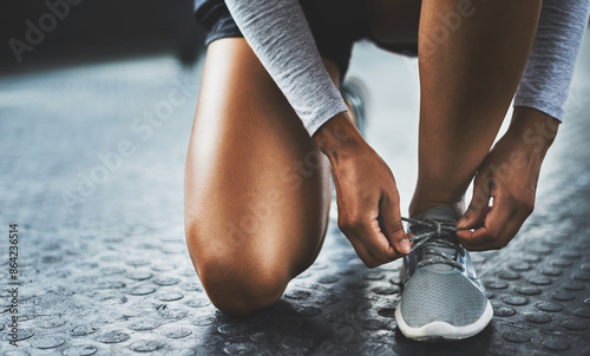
- Let me know the depth of the grey sneaker at <440, 283>. [centimetres] No need to be exact. Answer in JSON.
- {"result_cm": 101}
- Let's figure out how wide the grey sneaker at <440, 283> is. [centimetres] No need to be exact. Answer in JSON.
- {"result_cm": 8}
